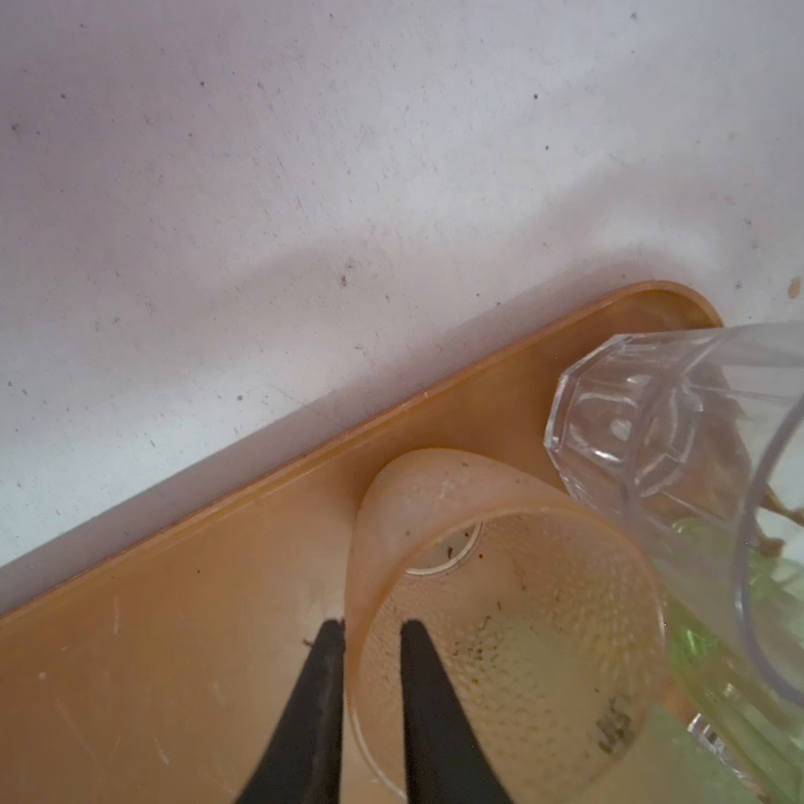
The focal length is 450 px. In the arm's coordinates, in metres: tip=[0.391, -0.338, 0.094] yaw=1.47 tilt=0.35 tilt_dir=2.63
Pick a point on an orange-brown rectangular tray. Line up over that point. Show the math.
Orange-brown rectangular tray: pixel (120, 691)
Spot straight below the gripper: (337, 510)
Offset right in the image: about -0.083 m
Offset up in the image: about -0.064 m
Image right, in the arm's axes = (cos(yaw), sin(yaw)) = (cos(1.47), sin(1.47)) = (0.101, 0.995)
Image up, in the arm's axes = (-sin(yaw), cos(yaw)) = (-0.995, 0.101)
Move = offset right * image right + offset up * image up = -0.083 * (0.101, 0.995) + (-0.064) * (-0.995, 0.101) = (0.055, -0.089) m
Goal = tip + move = (0.391, -0.338) + (0.055, -0.089) = (0.446, -0.427) m
Length of the move = sqrt(0.055^2 + (-0.089)^2) = 0.105 m
Lined up already (within 0.02 m)? 0.105 >= 0.02, so no
